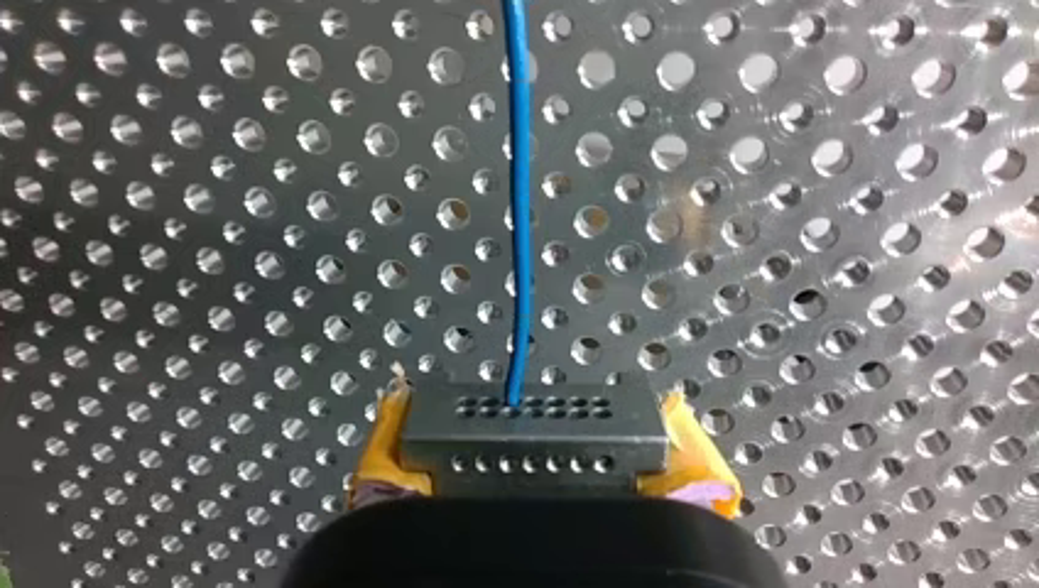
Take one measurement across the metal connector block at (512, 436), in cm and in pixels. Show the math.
Real size ≈ 4.3 cm
Endpoints: (403, 436), (665, 436)
Size in pixels = 665 - 403 = 262 px
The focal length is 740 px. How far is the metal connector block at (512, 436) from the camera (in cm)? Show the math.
Depth = focal length × real size / size in pixels = 740 × 4.3 / 262 = 12.1 cm
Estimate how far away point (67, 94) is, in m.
0.220
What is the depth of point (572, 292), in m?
0.216
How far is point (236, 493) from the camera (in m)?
0.276
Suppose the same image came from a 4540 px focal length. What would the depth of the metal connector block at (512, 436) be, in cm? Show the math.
Depth = focal length × real size / size in pixels = 4540 × 4.3 / 262 = 74.5 cm
